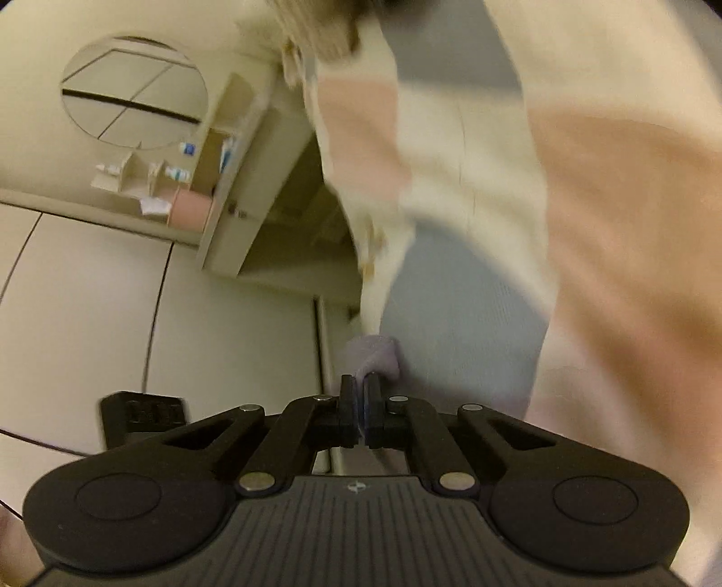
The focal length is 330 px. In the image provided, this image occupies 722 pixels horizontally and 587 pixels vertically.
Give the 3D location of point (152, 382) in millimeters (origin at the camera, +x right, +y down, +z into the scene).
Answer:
(-684, 251, 965)

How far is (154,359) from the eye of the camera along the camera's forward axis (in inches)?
39.46

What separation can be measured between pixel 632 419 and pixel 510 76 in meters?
0.23

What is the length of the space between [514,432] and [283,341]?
50.22 inches

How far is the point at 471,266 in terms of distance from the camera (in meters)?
0.21

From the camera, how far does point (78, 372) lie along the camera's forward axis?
2.663 ft

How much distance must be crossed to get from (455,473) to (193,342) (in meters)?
1.22

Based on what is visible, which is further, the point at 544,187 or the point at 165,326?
the point at 165,326

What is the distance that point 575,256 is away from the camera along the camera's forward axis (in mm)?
150

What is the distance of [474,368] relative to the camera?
18.7 centimetres

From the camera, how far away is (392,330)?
0.836 ft

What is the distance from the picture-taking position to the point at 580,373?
0.14 meters

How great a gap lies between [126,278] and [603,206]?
1.33m

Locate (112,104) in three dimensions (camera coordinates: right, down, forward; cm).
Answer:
(-154.8, -128.5, 141.9)

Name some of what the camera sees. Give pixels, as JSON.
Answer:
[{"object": "round mirror", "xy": [136, 93]}]

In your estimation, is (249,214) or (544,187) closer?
(544,187)

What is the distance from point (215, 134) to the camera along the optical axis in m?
0.94

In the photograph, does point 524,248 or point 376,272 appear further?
point 376,272
